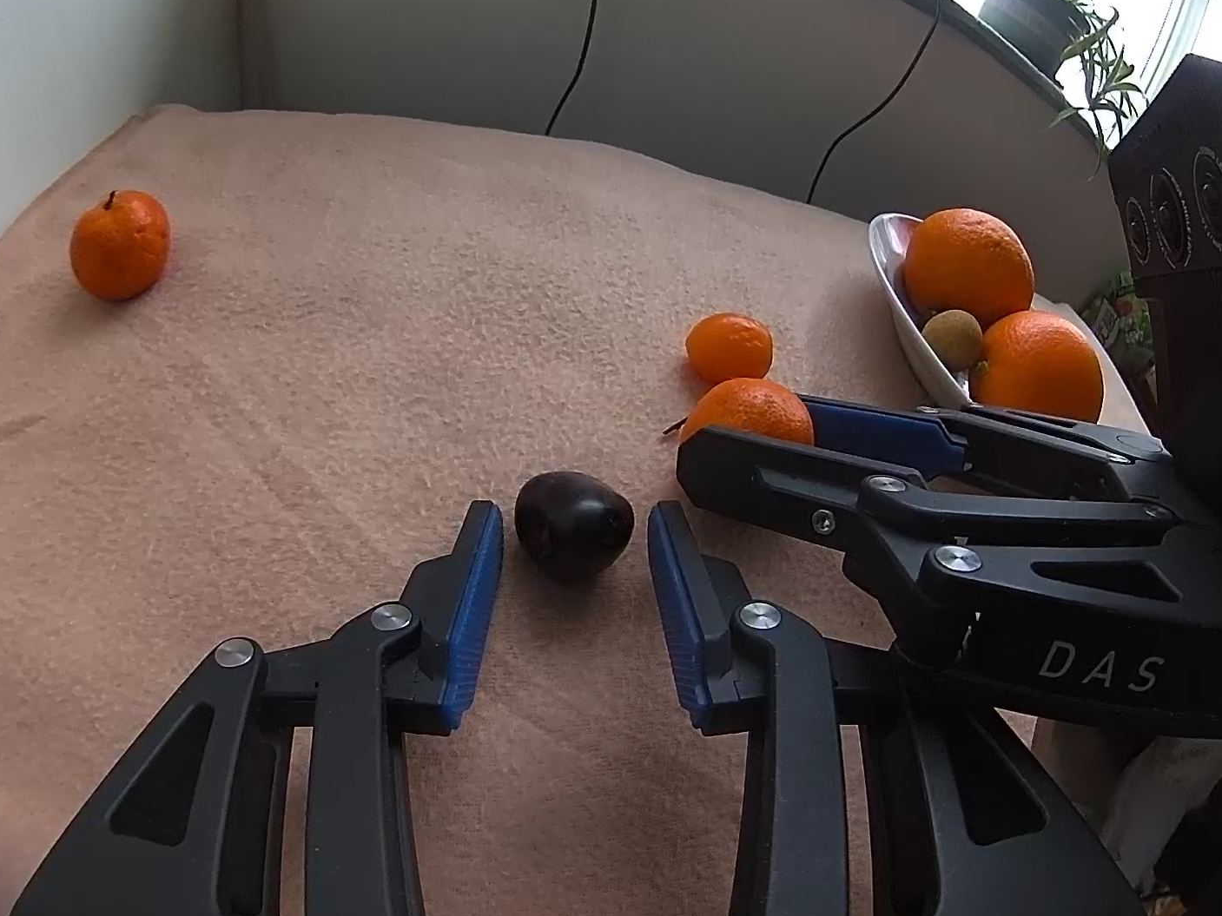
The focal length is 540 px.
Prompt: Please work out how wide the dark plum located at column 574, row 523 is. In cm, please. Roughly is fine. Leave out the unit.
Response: 3

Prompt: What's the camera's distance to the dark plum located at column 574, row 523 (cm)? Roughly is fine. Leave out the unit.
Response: 11

